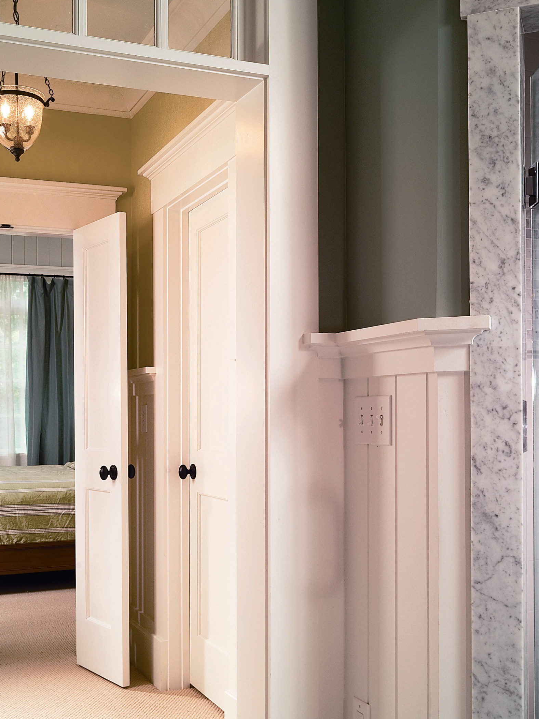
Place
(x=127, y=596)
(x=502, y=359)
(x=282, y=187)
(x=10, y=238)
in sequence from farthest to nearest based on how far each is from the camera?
1. (x=10, y=238)
2. (x=127, y=596)
3. (x=282, y=187)
4. (x=502, y=359)

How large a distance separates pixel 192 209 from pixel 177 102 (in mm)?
495

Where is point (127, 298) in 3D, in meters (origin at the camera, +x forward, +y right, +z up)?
(4.00, -0.70, 0.30)

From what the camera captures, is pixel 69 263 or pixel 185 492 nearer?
pixel 185 492

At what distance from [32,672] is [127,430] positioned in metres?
1.26

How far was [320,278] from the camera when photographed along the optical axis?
231 cm

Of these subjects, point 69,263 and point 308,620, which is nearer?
point 308,620

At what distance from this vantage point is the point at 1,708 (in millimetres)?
3220

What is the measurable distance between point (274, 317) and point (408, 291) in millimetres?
365

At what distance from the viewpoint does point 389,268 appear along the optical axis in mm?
2134

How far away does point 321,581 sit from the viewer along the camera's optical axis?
2.21 m

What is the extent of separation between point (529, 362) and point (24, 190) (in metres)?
2.93

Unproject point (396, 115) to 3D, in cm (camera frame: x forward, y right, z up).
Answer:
(214, 32, 61)

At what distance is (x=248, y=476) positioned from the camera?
2.23 meters

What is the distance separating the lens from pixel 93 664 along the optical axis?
369cm

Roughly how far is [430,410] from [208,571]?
5.71 feet

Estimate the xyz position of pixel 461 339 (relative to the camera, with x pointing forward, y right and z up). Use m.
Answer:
(1.87, 0.43, 0.04)

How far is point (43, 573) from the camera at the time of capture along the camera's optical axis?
5.92 meters

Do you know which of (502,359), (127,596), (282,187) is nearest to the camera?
(502,359)

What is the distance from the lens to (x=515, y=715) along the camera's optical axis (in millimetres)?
1792

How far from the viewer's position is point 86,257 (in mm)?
3977

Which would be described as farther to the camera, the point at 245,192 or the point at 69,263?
the point at 69,263

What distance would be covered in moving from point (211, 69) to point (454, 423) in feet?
3.67
